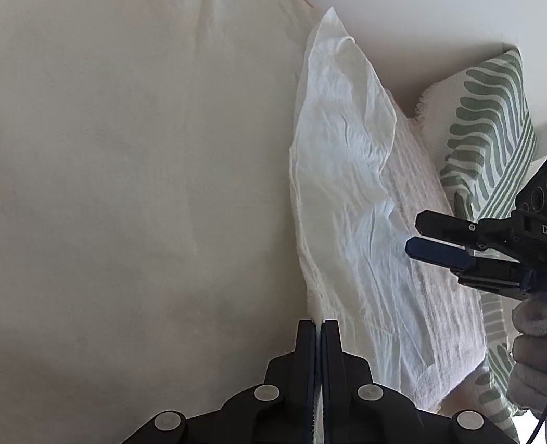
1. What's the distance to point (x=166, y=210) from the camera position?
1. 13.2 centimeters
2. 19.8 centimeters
1
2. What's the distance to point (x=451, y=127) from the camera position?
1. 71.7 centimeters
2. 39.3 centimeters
1
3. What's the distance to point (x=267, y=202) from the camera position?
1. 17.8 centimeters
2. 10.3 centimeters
1
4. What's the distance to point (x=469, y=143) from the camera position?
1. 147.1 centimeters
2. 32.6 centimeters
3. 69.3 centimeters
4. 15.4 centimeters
3
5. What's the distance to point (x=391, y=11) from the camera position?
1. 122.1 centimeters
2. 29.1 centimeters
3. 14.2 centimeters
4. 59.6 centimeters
4
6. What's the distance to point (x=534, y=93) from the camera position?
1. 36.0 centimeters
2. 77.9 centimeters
2
